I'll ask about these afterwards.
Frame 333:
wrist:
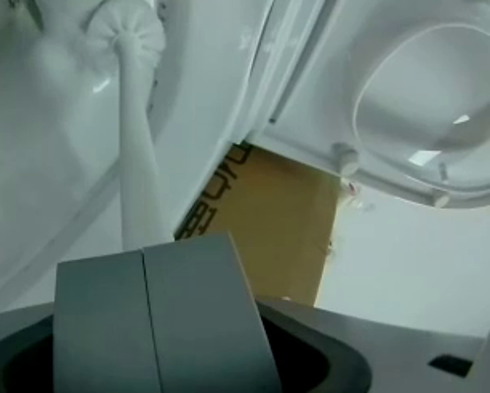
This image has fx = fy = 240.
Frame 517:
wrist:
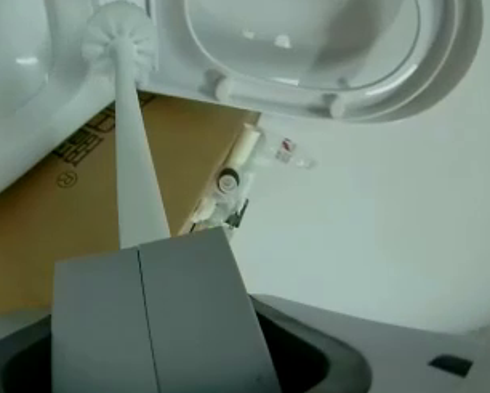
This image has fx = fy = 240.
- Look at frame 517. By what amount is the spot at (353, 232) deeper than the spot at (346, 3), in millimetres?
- Relative to the camera, the spot at (353, 232) is deeper than the spot at (346, 3) by 601 mm.
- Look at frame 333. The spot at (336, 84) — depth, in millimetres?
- The distance from the camera to the spot at (336, 84) is 312 mm.
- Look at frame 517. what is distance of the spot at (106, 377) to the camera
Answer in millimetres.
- The photo places the spot at (106, 377) at a depth of 58 mm.
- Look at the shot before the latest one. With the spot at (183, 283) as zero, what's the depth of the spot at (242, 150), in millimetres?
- From the camera, the spot at (242, 150) is more distant than the spot at (183, 283) by 388 mm.
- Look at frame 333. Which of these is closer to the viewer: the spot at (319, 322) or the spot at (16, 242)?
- Between the spot at (319, 322) and the spot at (16, 242), the one that comes first in depth is the spot at (319, 322).
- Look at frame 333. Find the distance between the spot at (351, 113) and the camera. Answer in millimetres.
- In camera coordinates, the spot at (351, 113) has a depth of 323 mm.
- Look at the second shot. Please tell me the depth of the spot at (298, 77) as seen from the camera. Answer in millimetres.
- Along the camera's viewing axis, the spot at (298, 77) is 427 mm out.
